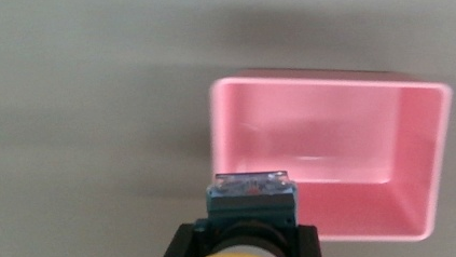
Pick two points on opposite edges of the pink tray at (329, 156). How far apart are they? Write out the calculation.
True span: about 14.5 cm
Opposite edges: (212, 153), (442, 158)
Span in the image = sqrt((442 - 212)^2 + (158 - 153)^2) = 230 px
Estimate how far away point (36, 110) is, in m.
0.319
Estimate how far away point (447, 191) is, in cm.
34.6
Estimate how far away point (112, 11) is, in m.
0.303
